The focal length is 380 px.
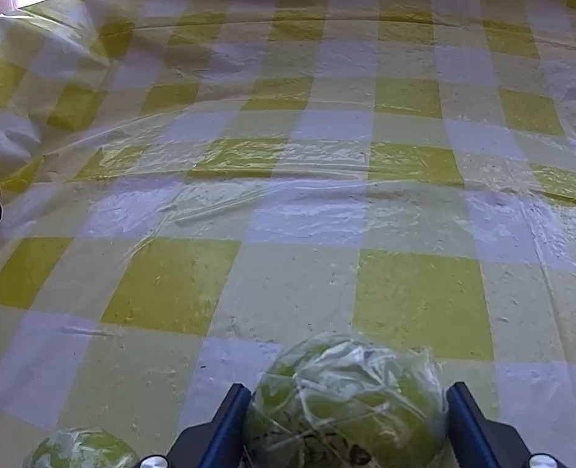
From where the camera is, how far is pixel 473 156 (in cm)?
23.3

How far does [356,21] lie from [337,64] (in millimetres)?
71

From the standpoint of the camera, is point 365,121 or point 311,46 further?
point 311,46

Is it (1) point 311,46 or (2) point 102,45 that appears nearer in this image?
(1) point 311,46

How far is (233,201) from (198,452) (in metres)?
0.151

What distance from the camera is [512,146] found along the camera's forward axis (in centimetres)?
24.5

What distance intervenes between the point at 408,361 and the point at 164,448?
0.290ft

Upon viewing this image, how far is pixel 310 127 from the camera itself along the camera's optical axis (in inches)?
10.94

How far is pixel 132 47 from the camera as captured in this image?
0.388 meters

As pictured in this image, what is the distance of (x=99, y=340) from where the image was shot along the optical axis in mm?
150

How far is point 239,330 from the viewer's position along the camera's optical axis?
14.7 centimetres

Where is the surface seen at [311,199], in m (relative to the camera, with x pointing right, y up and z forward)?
(0.012, 0.019, 0.207)

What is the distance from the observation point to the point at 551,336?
0.125 m

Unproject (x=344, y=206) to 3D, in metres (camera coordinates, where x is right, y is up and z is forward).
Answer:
(0.029, 0.015, 0.199)

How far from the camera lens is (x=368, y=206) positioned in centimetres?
19.8

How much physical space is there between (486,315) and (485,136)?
6.93 inches

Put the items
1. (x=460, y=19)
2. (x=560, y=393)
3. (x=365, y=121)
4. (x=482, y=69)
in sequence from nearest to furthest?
(x=560, y=393) → (x=365, y=121) → (x=482, y=69) → (x=460, y=19)

